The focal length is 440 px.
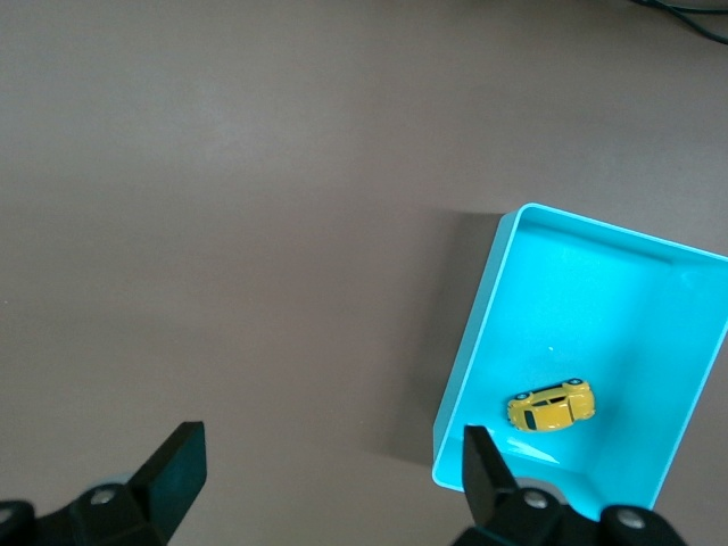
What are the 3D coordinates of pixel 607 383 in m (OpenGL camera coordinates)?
(0.307, -0.139, -0.556)

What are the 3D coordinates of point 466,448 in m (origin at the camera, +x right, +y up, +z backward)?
(0.032, -0.055, -0.139)

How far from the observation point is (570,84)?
51.3 centimetres

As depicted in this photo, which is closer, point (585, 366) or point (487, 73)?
point (487, 73)

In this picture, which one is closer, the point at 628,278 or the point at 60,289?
the point at 628,278

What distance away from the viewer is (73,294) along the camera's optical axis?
0.58 metres

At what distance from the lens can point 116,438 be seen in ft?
1.98

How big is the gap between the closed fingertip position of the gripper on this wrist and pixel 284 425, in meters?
0.46

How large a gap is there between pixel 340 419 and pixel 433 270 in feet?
0.76

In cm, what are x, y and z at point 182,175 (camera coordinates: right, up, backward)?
(-23.1, 12.5, -55.1)

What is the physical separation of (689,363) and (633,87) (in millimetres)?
318

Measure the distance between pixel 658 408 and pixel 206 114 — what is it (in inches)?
24.60

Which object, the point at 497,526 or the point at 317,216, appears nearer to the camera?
the point at 497,526

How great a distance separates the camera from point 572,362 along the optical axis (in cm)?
55.6

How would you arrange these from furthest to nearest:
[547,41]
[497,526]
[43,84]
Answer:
[43,84]
[547,41]
[497,526]

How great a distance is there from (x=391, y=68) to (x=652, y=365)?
46.5 cm

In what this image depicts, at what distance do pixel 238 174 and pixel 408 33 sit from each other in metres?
0.27

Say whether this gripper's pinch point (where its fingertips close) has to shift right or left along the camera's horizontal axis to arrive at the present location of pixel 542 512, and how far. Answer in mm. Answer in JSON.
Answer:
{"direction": "right", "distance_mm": 51}

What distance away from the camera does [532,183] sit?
530 millimetres

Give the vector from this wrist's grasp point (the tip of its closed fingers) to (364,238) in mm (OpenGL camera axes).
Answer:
(8, 105, -386)

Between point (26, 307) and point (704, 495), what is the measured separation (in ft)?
3.05

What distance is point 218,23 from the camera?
1.719 ft

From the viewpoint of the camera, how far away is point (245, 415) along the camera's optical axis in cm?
59.0

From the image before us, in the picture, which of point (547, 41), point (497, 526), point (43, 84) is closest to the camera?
point (497, 526)

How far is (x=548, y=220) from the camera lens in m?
0.49

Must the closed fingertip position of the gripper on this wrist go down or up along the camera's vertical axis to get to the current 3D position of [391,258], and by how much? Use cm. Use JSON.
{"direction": "up", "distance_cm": 8.0}

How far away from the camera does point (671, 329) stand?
49.6cm
